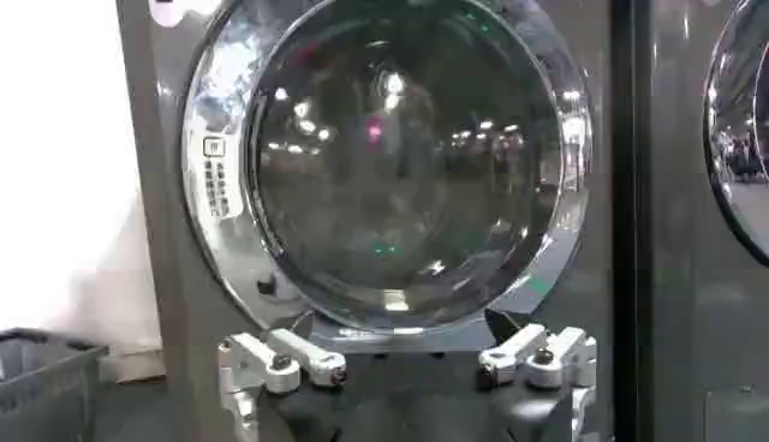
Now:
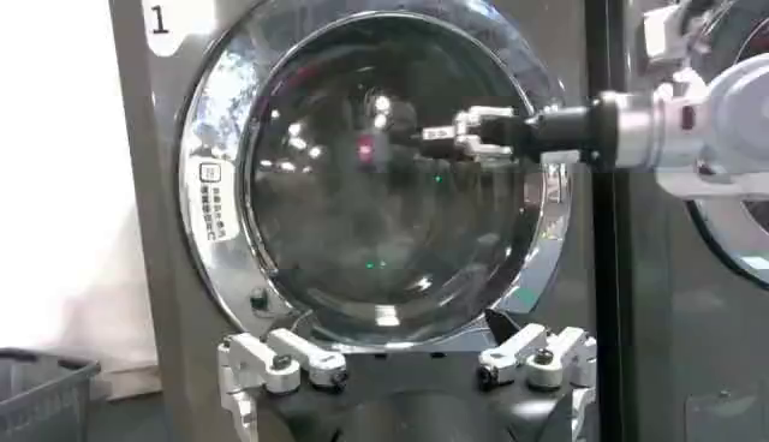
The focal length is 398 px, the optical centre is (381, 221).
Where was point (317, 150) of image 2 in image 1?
[325, 131]
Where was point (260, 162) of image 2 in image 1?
[265, 140]
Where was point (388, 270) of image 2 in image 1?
[398, 255]
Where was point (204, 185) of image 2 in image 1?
[208, 160]
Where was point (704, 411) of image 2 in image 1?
[724, 408]
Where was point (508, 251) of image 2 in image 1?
[522, 240]
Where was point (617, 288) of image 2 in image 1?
[635, 279]
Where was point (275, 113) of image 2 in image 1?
[281, 91]
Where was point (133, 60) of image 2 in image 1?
[136, 29]
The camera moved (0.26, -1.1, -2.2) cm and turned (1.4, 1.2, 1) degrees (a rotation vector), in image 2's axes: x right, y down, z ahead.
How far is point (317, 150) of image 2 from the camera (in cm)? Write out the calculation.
Match in image 1: (325, 131)
Lens distortion: small
With the camera's turn undone = (325, 131) rotated by (-1.4, -1.2, -1) degrees = (315, 142)
Parallax in y = 142 - 150 = -8 px, too small to triangulate
Depth: about 56.2 cm
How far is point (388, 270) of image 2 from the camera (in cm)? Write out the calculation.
Match in image 1: (398, 255)
Lens distortion: small
With the camera's turn undone = (398, 255) rotated by (-1.4, -1.2, -1) degrees = (390, 265)
Parallax in y = 265 - 270 = -5 px, too small to triangulate
Depth: about 59.0 cm
